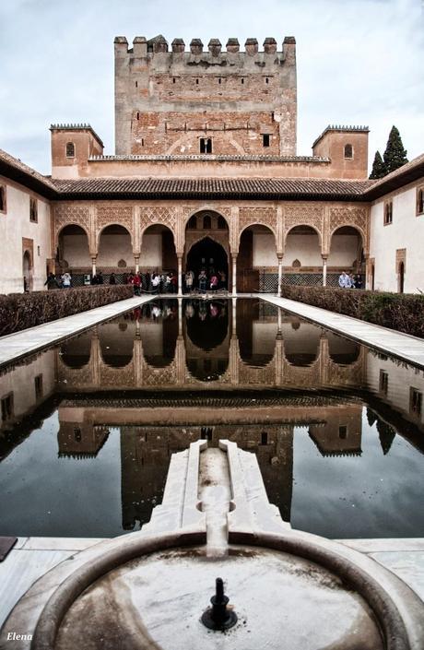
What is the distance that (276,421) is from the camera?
466cm

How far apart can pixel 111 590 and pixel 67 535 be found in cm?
72

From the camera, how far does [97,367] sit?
24.2ft

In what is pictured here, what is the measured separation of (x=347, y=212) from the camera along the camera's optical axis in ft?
82.1

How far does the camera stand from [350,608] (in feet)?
6.48

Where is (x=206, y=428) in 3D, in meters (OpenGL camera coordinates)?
(-0.05, -0.82, -4.46)

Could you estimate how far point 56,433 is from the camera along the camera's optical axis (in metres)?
4.47

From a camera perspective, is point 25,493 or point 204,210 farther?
point 204,210

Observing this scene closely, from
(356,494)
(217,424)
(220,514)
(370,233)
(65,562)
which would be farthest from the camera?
(370,233)

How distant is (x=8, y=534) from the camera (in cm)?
274

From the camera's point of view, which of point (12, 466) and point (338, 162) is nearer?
point (12, 466)

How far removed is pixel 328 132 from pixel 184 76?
424 inches

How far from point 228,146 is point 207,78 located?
4.45m

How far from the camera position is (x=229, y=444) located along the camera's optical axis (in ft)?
12.7

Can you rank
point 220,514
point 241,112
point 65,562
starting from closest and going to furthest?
point 65,562 → point 220,514 → point 241,112

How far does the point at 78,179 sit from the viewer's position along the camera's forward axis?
88.8 ft

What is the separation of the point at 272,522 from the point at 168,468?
3.60 feet

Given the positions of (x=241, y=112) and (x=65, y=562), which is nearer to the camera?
(x=65, y=562)

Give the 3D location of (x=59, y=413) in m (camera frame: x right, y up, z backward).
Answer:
(-1.35, -0.79, -5.01)

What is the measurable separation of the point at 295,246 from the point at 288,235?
62 cm

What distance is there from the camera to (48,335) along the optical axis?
10312 mm

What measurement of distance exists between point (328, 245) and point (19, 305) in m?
16.8

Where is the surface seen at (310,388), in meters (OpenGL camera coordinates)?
(1.04, -0.67, -5.95)
